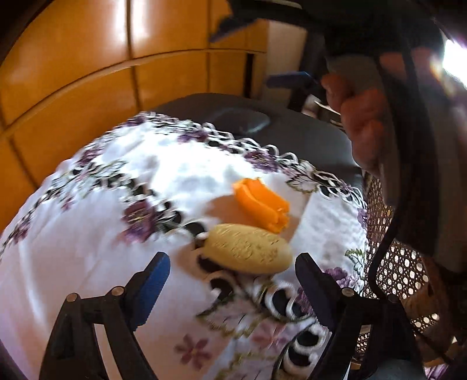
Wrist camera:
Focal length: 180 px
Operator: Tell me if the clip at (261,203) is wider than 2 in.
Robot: no
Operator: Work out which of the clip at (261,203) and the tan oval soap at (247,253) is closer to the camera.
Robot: the tan oval soap
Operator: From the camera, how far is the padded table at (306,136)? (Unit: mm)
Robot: approximately 330 mm
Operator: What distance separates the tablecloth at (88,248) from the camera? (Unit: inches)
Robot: approximately 6.0 in
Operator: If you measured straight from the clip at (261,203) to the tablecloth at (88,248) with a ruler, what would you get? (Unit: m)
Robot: approximately 0.199 m
